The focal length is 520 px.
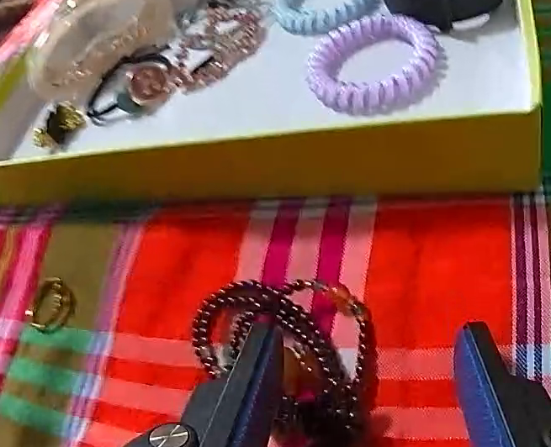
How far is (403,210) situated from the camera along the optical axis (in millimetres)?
153

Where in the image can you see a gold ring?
(54, 304)

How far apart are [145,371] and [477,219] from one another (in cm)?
11.1

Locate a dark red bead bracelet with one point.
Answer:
(302, 325)

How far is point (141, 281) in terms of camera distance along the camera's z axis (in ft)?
0.577

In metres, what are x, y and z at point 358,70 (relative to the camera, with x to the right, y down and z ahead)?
(0.032, -0.060, 0.197)

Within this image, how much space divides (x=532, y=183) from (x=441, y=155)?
0.097 feet

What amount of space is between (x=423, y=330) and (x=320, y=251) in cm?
4.2

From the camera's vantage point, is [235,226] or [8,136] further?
[8,136]

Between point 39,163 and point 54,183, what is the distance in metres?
0.013

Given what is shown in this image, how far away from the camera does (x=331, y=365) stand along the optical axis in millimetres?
130

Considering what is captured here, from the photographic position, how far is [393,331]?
0.133 m

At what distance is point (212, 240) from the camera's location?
6.87 inches

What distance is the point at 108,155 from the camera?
0.575 ft

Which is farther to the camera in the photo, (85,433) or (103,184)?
(103,184)

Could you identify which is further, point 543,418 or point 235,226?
point 235,226

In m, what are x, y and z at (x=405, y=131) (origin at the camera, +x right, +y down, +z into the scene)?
(0.034, -0.024, 0.132)

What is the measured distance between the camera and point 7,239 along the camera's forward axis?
0.224m

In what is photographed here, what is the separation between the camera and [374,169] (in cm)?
14.7
